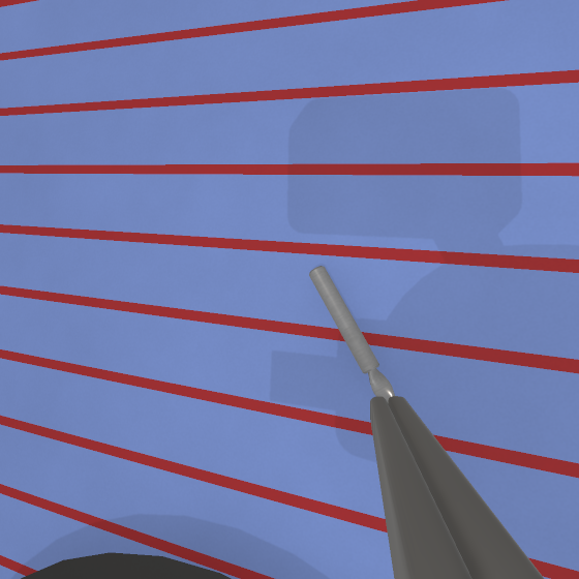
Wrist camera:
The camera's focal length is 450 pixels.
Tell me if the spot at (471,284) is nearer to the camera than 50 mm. No
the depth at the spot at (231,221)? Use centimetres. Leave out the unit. 14.6
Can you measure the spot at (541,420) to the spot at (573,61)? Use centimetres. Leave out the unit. 9.3
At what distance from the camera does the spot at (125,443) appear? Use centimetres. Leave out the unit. 15.2
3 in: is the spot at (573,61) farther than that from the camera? Yes
